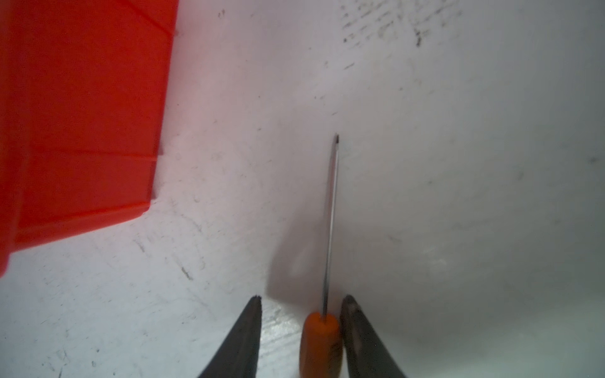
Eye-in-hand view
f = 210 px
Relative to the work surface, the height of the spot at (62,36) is 4.2 cm.
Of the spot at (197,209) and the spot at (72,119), the spot at (72,119) is higher.
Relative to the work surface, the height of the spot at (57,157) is 4.0 cm.
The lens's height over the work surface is 9.3 cm.
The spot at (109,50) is 2.9 cm above the work surface.
